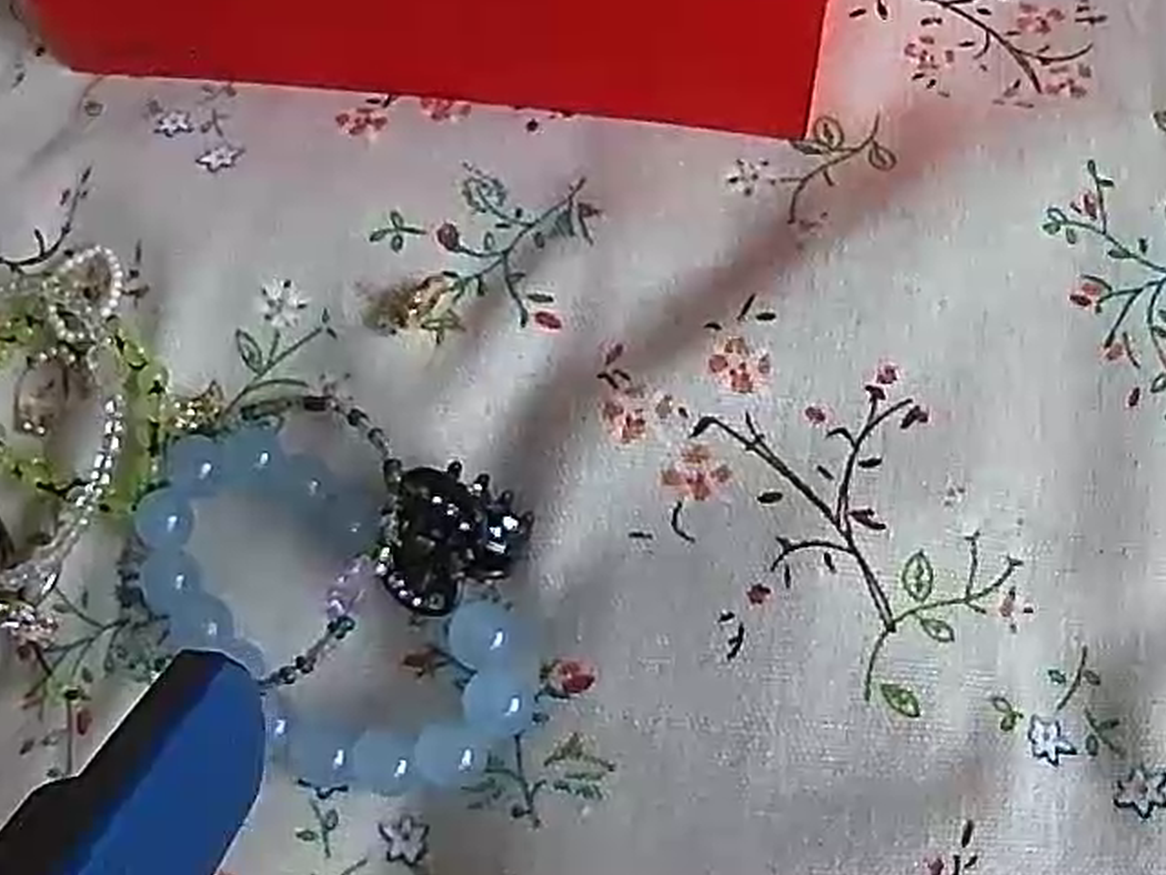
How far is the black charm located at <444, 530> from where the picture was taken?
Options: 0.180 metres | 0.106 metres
0.180 metres
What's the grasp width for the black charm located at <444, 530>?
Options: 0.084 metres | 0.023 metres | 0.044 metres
0.023 metres
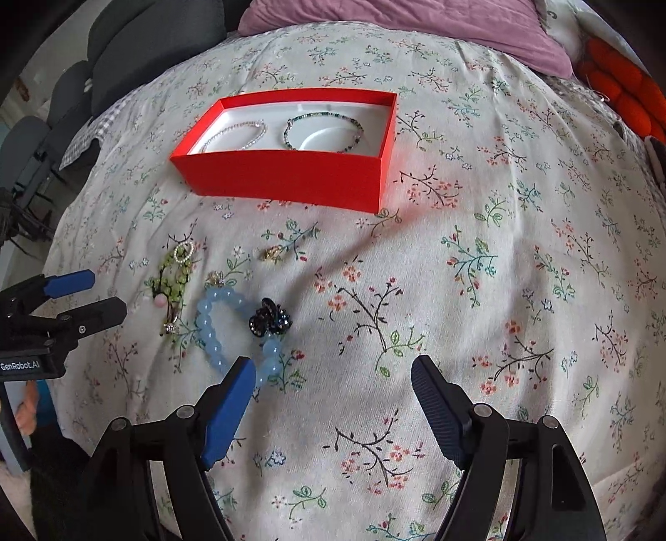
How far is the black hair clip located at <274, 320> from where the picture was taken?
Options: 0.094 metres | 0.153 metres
0.153 metres
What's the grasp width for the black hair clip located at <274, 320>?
0.023 metres.
